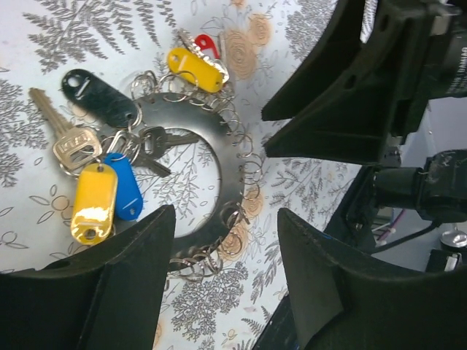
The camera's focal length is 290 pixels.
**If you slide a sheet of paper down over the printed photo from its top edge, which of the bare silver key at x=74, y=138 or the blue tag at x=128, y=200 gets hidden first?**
the bare silver key

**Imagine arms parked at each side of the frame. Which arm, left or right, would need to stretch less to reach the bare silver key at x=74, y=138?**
left

